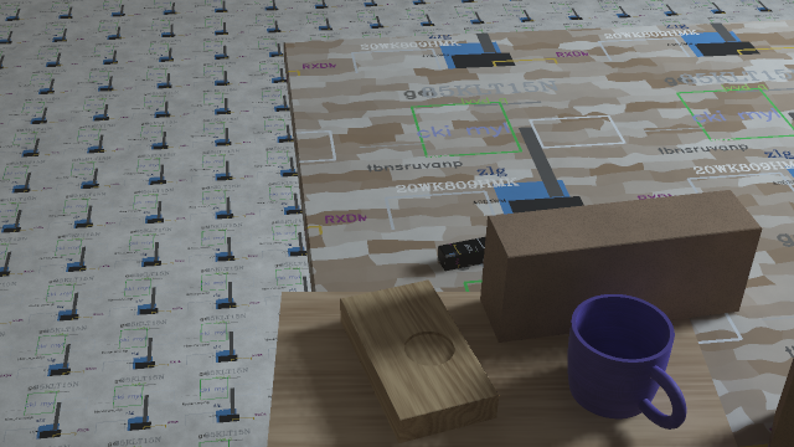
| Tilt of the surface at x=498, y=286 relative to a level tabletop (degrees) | 90 |
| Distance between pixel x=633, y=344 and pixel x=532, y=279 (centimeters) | 9.5 |
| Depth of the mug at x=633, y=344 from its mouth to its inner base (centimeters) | 6.2 |
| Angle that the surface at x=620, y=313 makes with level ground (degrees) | 89 |
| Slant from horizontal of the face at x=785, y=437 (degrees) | 90 |
